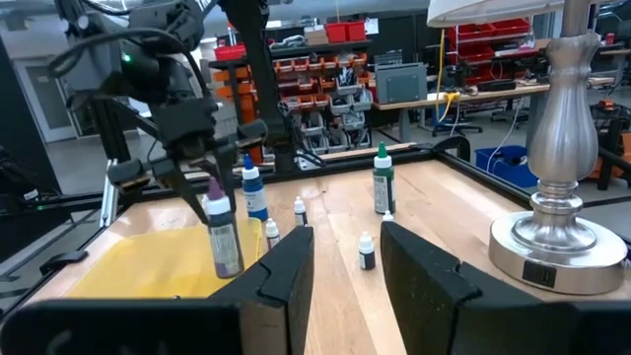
> Up or down, and how much, to bring the fingers in line with the purple food coloring bottle seen at column 226, row 246 in the wrist camera picture? No need to be exact.
145 millimeters down
> The purple food coloring bottle seen at column 226, row 246 on the left side of the tool?
Yes
